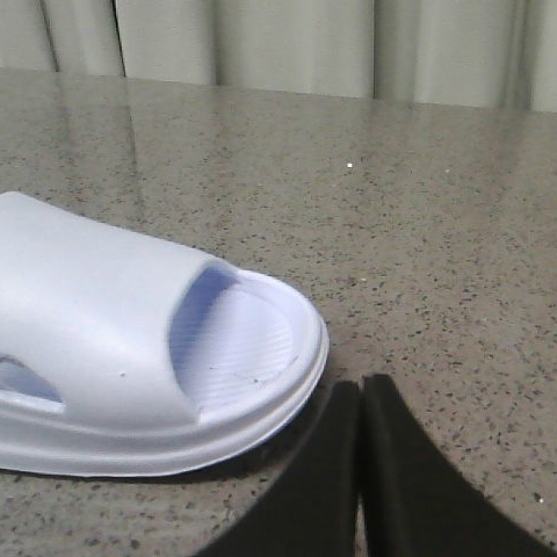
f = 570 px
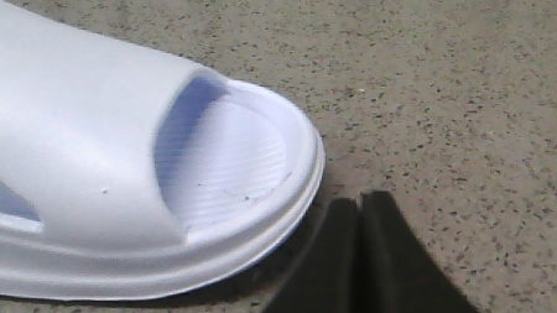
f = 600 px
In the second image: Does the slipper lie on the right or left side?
left
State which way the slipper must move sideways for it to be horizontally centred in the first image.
right
